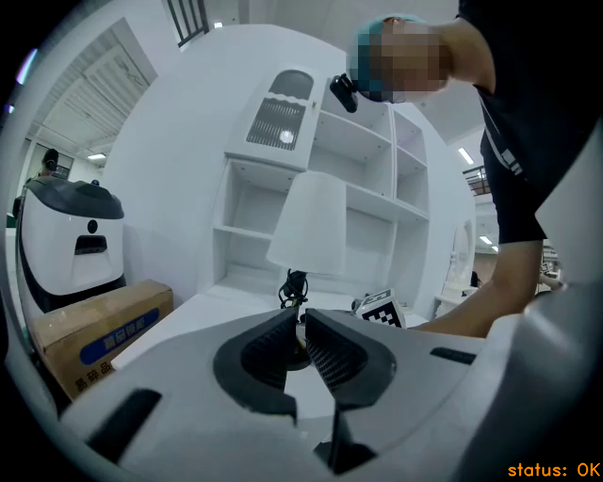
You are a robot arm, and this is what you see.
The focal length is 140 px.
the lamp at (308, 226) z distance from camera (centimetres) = 21.9
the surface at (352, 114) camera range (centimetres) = 71.4
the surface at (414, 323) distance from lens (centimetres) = 48.4
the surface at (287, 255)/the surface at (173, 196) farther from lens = surface at (173, 196)
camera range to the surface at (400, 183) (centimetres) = 82.1
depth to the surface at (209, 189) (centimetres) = 63.9
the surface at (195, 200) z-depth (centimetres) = 62.7
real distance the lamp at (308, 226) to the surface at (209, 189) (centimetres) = 68.5
